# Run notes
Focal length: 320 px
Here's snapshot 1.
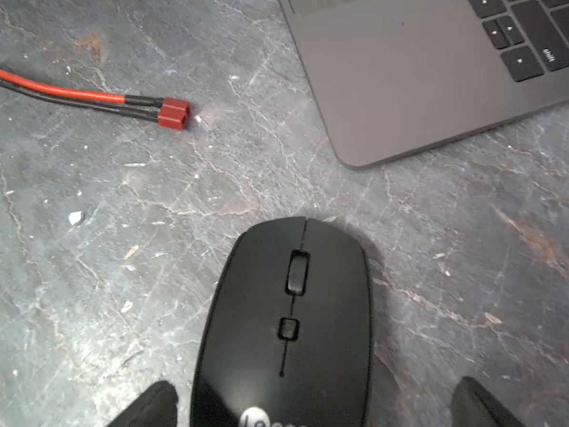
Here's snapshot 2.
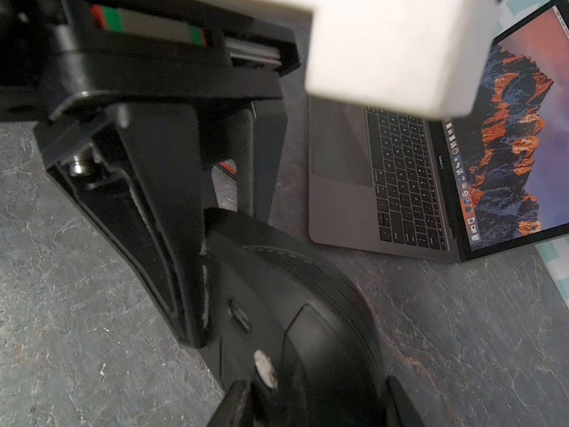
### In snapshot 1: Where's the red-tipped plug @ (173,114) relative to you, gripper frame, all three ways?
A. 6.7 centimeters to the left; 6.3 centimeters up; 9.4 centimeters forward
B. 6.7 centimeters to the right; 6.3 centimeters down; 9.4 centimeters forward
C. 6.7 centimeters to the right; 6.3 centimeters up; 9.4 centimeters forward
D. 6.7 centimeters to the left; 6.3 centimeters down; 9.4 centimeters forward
A. 6.7 centimeters to the left; 6.3 centimeters up; 9.4 centimeters forward

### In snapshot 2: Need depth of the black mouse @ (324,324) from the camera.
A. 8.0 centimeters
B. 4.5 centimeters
A. 8.0 centimeters

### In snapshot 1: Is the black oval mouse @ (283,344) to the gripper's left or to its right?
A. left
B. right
A. left

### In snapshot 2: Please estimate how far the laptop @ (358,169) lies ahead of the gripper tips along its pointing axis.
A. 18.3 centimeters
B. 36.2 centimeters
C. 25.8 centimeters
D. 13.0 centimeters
B. 36.2 centimeters

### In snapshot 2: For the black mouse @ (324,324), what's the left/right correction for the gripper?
0.2 centimeters to the right

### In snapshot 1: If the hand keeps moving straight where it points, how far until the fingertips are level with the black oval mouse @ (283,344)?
1.5 centimeters

